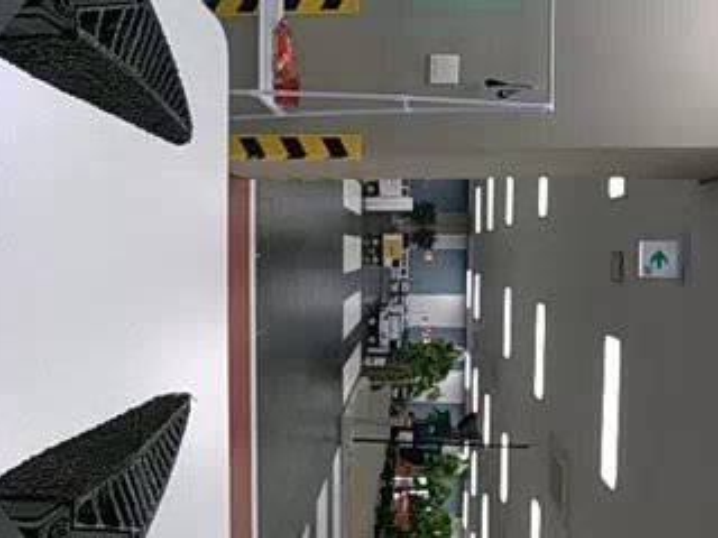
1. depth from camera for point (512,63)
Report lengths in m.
2.03
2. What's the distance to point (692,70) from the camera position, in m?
1.92
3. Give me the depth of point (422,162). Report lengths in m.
2.32
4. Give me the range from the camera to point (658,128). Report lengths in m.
1.94
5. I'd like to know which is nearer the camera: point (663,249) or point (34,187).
point (34,187)
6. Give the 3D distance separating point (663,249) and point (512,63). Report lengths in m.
1.62
